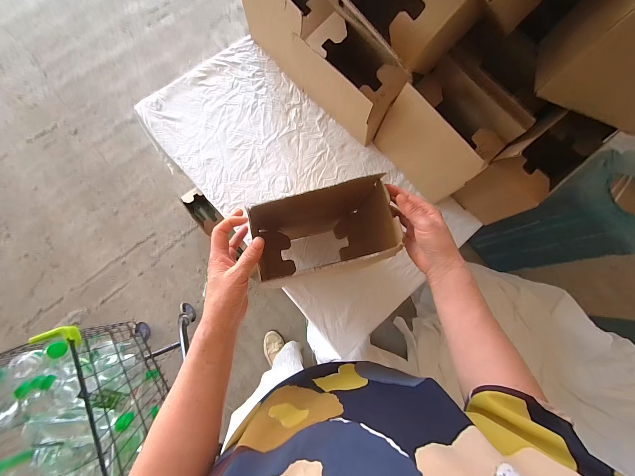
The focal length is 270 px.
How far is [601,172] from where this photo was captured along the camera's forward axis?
92.5cm

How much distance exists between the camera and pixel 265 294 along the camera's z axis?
4.314 ft

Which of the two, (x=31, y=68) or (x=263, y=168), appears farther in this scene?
(x=31, y=68)

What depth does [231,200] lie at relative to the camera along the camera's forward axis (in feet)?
2.21

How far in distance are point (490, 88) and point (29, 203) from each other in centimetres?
195.8

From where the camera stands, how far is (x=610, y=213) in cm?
91.4

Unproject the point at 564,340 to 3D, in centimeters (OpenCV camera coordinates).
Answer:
(73.6, 30.5, 80.4)

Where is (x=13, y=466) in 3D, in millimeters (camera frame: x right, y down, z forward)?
(-737, 554, 655)

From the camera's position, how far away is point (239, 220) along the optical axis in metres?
0.38

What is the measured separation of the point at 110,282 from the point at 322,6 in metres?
1.44

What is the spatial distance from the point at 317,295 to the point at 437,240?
0.35m

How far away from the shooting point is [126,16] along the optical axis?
157.5 cm

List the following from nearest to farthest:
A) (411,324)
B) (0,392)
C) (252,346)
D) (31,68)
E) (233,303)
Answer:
(233,303) < (0,392) < (411,324) < (252,346) < (31,68)

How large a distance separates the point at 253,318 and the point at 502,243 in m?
1.23

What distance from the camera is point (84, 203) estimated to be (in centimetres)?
137.2

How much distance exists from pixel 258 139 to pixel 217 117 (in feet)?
0.42

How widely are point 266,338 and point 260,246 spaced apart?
1.02 m

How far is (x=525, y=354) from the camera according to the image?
2.939 ft

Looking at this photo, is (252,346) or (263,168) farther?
(252,346)

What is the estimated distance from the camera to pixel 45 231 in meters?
1.33

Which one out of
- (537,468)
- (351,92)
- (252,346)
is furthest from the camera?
(252,346)

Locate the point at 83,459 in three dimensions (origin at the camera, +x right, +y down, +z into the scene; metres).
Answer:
(-0.542, 0.514, 0.626)

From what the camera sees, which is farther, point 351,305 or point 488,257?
point 488,257
